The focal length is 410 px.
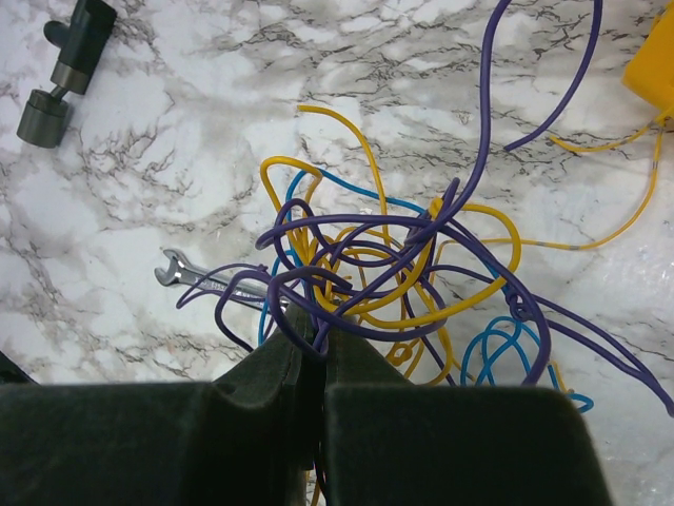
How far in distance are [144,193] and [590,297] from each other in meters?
0.287

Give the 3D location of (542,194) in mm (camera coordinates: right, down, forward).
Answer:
(91, -27, 184)

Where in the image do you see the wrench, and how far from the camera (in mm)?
(195,274), 271 mm

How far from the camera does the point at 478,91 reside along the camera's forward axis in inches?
7.92

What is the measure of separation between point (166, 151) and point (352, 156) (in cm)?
14.9

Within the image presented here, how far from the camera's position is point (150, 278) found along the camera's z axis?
29.2 centimetres

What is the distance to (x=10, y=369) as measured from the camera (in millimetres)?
362

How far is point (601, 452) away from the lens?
0.545 feet

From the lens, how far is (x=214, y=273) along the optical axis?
264 mm

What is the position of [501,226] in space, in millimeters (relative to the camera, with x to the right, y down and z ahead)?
(75, -13, 191)

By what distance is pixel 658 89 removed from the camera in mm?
143

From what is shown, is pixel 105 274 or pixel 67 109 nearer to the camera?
pixel 105 274

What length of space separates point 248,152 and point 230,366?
13.4cm

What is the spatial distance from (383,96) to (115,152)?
223mm

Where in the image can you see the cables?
[432,221]

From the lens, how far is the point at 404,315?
0.204 meters

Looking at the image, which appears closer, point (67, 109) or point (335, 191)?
point (335, 191)

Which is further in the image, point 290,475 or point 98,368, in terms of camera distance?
point 98,368

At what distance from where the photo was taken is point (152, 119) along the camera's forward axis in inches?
12.06
